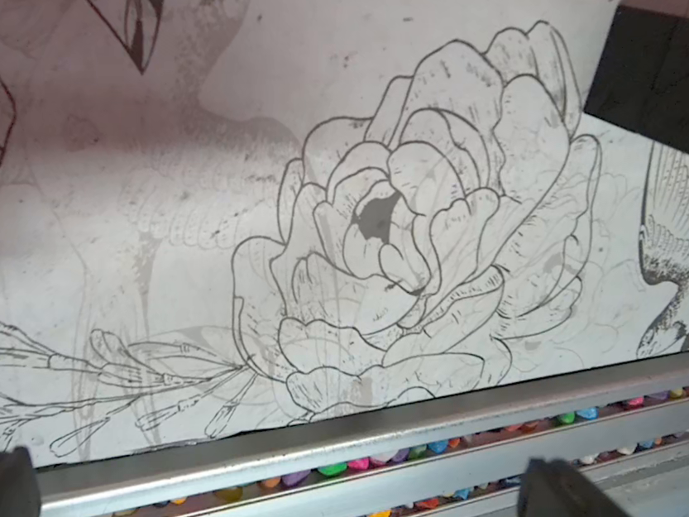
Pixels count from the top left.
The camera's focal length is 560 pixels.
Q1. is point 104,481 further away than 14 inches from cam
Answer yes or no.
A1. no

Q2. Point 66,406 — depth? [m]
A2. ~0.15 meters

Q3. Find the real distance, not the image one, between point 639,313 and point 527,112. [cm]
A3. ~12 centimeters

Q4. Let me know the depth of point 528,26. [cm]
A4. ~16 centimeters

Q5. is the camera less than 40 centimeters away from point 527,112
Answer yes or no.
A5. yes

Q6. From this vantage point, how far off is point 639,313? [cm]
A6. ~25 centimeters

